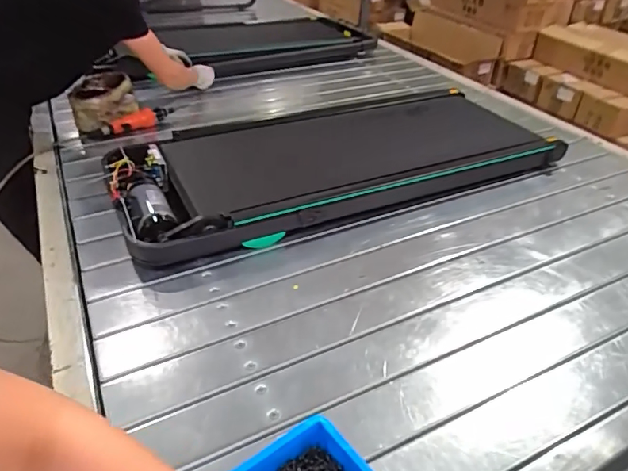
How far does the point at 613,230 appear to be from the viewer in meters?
1.12

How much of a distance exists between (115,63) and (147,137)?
460 mm

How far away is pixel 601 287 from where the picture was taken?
0.96 m

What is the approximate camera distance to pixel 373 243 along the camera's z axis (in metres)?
1.09

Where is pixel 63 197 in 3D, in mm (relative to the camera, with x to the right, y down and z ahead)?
(-600, -92, 1149)

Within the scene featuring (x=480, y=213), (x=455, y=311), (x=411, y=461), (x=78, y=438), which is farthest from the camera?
(x=480, y=213)

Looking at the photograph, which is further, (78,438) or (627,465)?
(627,465)

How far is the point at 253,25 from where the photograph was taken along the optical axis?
83.40 inches

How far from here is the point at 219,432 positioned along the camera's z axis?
0.70 meters

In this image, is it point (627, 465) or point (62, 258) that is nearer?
point (627, 465)

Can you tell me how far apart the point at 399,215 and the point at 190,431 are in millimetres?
687

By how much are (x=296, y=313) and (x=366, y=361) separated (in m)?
0.16

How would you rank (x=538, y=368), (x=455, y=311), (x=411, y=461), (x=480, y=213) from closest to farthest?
1. (x=411, y=461)
2. (x=538, y=368)
3. (x=455, y=311)
4. (x=480, y=213)

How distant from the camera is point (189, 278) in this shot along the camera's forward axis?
3.108ft

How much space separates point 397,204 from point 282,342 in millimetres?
484

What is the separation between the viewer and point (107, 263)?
3.226 ft

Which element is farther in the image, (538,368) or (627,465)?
(538,368)

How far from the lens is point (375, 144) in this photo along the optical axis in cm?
143.6

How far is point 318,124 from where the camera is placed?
53.75 inches

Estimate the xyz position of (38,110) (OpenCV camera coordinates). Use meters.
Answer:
(-0.822, -0.372, 1.432)

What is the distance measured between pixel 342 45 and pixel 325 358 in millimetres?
1550

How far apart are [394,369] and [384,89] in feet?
4.16

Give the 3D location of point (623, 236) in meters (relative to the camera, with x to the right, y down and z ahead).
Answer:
(0.711, 0.003, 1.102)
